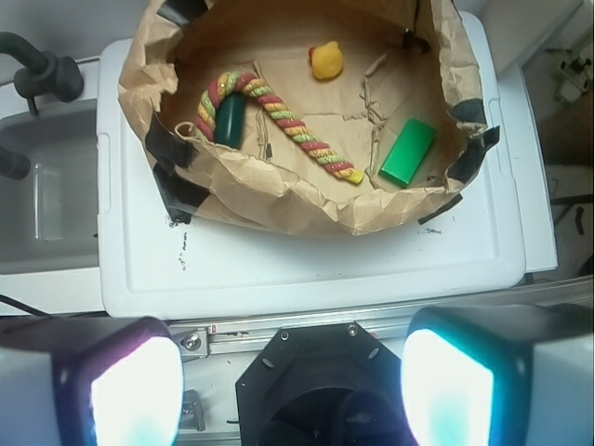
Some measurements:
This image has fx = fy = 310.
nearest pick (the white lid at (306,264), point (200,163)): point (200,163)
distance between the yellow duck at (326,59) and the white lid at (306,264): 0.194 m
camera depth of the yellow duck at (326,59): 0.283 m
viewer distance to point (258,291): 0.289 m
measured distance point (409,305) to point (258,291): 0.142 m
point (269,334) depth from viewpoint: 0.286 m
